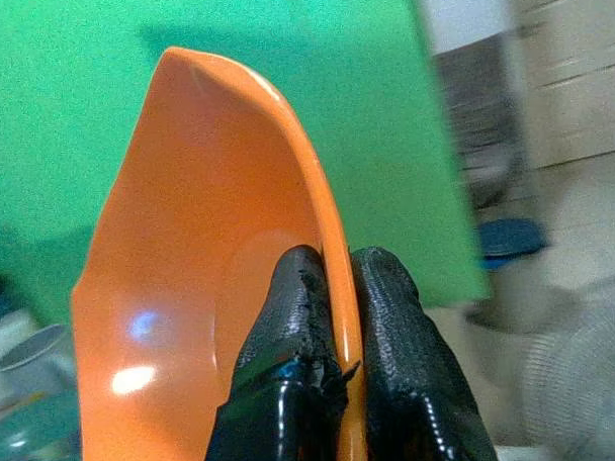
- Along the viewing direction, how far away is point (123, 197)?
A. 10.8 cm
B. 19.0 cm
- B.
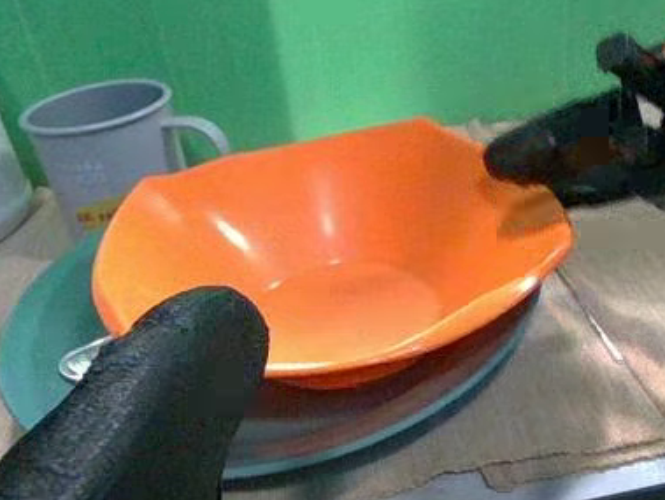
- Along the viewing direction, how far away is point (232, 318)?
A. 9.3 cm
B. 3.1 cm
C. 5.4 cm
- A.
